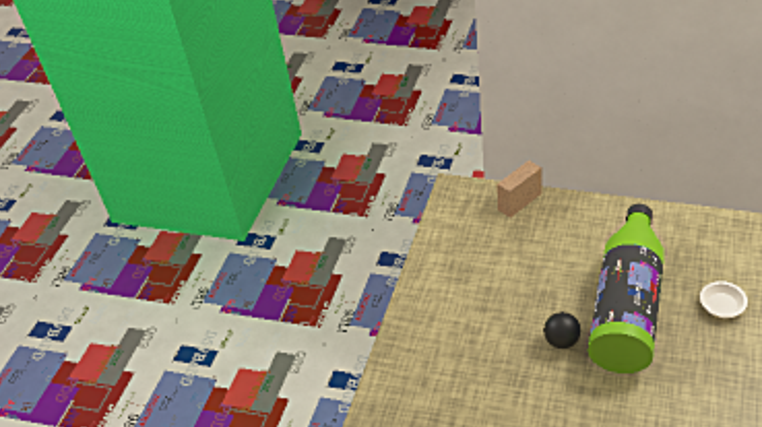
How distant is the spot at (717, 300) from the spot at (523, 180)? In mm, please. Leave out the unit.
268
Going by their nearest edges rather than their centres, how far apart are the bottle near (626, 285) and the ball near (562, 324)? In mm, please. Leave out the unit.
12
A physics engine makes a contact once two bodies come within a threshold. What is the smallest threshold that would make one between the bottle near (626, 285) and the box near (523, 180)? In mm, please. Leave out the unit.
119
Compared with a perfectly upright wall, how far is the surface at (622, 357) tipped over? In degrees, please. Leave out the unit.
0
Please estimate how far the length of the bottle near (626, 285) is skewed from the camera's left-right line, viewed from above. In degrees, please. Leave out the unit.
74
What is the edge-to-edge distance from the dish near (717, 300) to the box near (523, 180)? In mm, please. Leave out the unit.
243
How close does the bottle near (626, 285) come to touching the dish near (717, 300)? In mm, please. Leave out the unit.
47
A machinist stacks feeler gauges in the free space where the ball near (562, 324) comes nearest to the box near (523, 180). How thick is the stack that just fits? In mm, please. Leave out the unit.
179
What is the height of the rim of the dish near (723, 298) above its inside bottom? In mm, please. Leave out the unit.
9
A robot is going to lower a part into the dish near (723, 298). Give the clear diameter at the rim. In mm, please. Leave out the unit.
44
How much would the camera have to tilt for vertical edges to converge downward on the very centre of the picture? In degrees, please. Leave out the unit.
46
